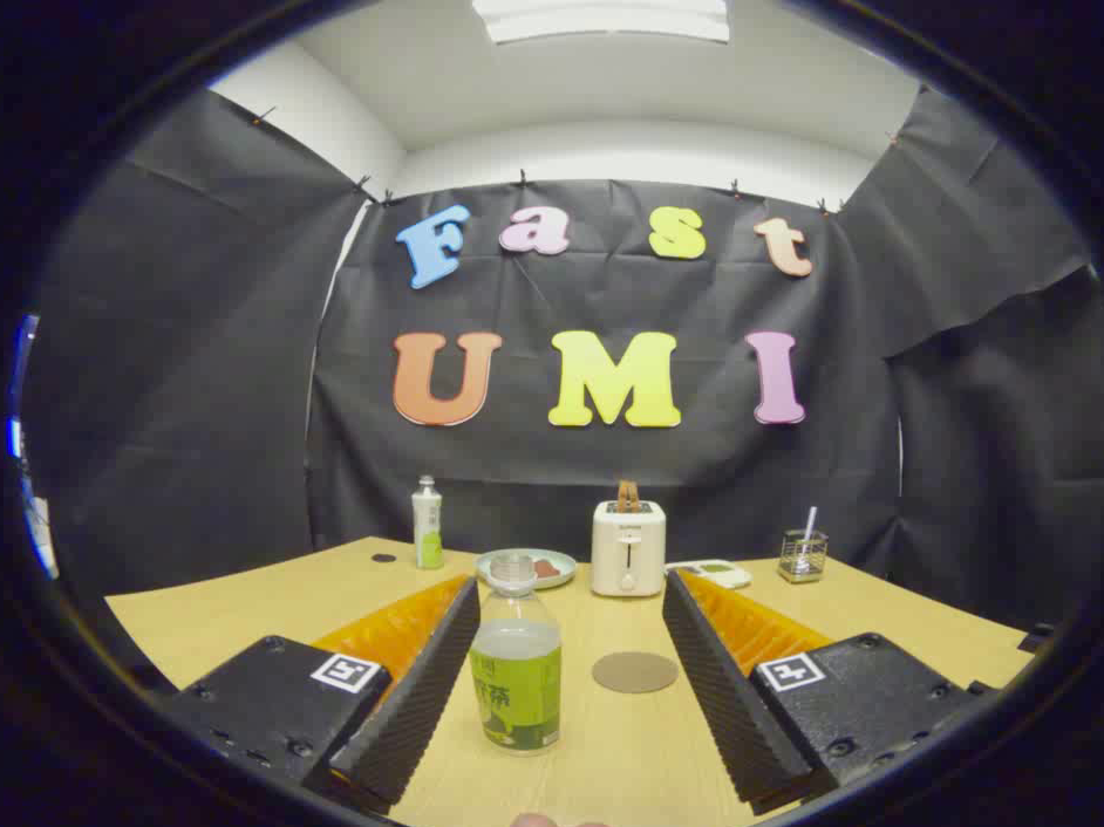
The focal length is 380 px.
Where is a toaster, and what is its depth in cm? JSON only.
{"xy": [628, 547], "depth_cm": 59.2}
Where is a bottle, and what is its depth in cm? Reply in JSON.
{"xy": [516, 662], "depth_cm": 18.3}
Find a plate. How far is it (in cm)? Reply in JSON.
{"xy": [567, 573], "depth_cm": 67.0}
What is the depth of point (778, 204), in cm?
101.4
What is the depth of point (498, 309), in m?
1.029
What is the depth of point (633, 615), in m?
0.508
